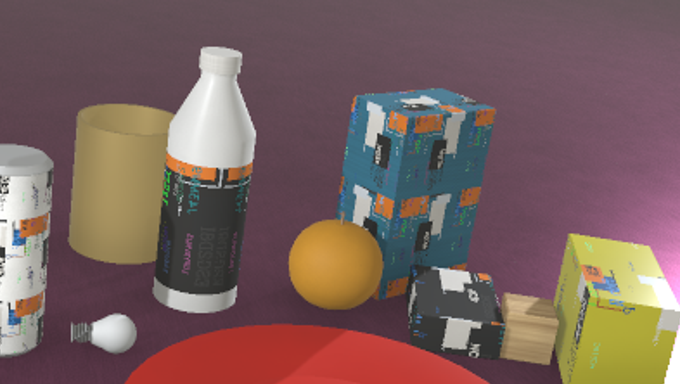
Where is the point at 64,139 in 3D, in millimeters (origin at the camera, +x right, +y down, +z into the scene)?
(-290, -56, 1204)

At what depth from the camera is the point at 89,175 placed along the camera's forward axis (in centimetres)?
90.8

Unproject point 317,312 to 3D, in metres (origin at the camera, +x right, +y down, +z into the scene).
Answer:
(-0.018, 0.094, 0.892)

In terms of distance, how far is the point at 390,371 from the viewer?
79.6cm

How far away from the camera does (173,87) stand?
146.5cm

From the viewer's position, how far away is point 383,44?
191.8 centimetres

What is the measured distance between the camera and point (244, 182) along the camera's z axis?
845 mm

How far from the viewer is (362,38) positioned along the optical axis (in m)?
1.935

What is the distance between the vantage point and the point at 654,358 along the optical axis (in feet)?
2.628

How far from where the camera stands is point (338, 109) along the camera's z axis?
4.840ft

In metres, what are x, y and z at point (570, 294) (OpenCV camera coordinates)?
(0.174, 0.078, 0.863)

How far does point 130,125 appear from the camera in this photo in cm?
97.3

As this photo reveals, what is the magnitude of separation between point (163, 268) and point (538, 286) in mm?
342
